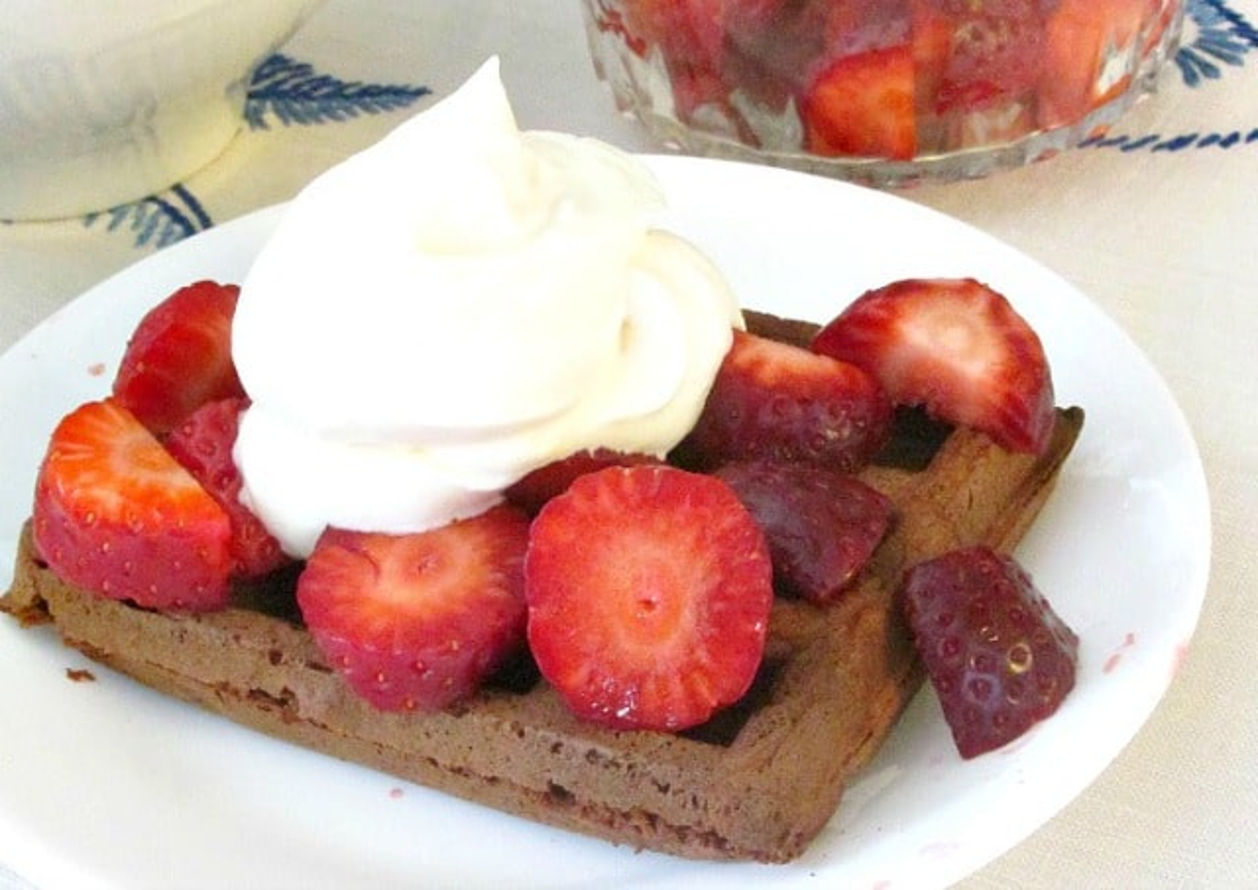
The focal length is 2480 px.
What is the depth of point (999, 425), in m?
0.329
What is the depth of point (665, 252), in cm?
33.4
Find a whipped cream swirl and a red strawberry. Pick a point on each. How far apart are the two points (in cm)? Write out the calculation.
Whipped cream swirl: pixel (464, 325), depth ≈ 30.3 cm
Red strawberry: pixel (647, 596), depth ≈ 28.9 cm
Offset across the image ≈ 3.9 cm
Depth offset = 30.3 − 28.9 = 1.4 cm
Straight-line distance = √(offset across the image² + depth offset²) = √(3.9² + 1.4²) = 4.1 cm
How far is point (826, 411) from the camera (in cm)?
32.3
